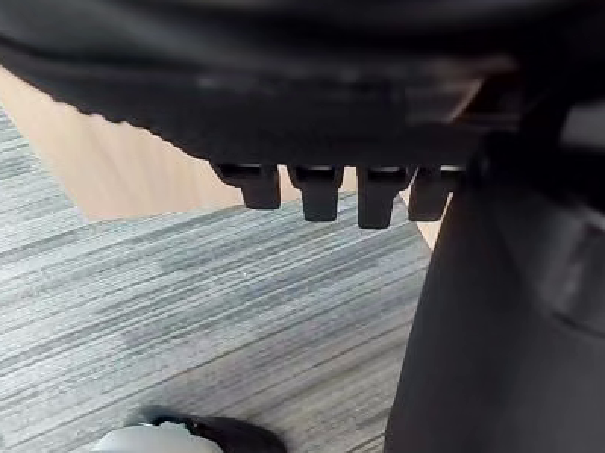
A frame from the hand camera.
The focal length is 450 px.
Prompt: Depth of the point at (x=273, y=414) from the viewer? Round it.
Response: 55cm

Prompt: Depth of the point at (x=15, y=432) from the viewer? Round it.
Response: 52cm

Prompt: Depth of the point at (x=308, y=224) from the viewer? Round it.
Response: 65cm

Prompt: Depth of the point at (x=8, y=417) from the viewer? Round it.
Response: 53cm

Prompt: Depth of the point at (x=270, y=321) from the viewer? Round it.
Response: 59cm

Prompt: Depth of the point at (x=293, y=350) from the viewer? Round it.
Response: 58cm

